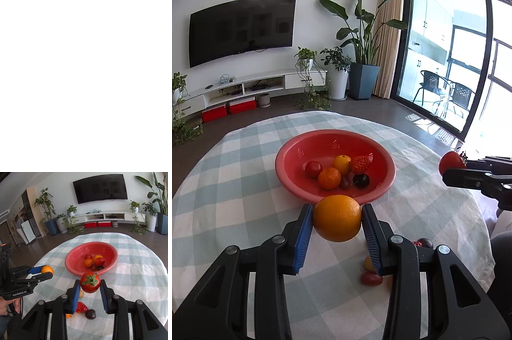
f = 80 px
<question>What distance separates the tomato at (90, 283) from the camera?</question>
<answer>Approx. 0.3 ft.</answer>
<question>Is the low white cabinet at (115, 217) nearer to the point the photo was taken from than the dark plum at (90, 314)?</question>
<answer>No.</answer>
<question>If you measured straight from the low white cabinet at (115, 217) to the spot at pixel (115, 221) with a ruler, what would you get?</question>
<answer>Approx. 0.4 ft.</answer>
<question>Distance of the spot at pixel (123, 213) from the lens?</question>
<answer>Approx. 4.8 ft.</answer>
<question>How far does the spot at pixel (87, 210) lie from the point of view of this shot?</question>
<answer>Approx. 6.6 ft.</answer>
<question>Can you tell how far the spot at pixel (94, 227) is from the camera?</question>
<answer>Approx. 6.9 ft.</answer>
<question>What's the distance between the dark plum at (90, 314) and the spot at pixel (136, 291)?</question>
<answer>Approx. 0.5 ft.</answer>
